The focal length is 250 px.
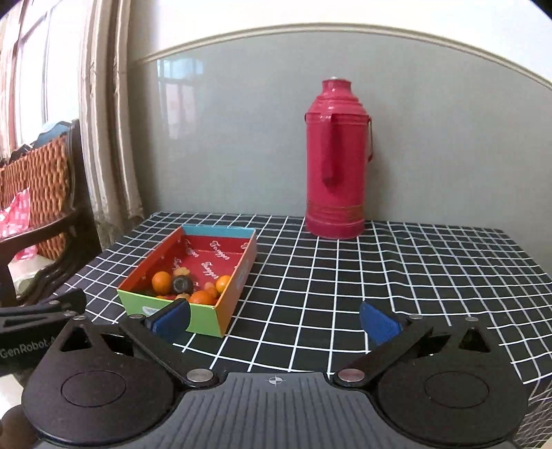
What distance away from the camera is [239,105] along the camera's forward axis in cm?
64.2

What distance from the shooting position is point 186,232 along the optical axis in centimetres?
52.7

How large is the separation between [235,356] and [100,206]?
695mm

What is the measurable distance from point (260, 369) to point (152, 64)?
0.891 m

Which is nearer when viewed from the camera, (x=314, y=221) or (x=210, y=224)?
(x=314, y=221)

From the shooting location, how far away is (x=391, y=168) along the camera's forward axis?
2.035 ft

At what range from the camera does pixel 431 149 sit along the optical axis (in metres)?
0.571

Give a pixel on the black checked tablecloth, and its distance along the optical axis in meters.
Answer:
(380, 276), 0.435 meters

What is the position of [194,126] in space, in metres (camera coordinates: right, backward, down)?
(-0.239, -0.691, -0.333)

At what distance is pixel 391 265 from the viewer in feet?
1.530

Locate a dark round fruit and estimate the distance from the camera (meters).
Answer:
[181,284], 0.393 meters

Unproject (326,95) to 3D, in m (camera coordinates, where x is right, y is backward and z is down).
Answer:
(0.111, -0.484, -0.305)

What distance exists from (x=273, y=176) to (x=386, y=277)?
0.415 m

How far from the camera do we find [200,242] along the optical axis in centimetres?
53.1

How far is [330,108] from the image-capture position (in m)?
0.469

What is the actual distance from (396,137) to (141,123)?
2.582ft

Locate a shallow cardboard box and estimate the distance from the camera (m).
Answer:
[238,273], 0.387 m

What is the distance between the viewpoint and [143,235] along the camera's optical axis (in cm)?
63.2

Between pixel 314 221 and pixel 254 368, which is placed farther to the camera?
pixel 314 221

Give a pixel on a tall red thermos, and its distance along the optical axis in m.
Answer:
(338, 162), 0.504 m

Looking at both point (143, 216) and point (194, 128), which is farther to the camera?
point (143, 216)
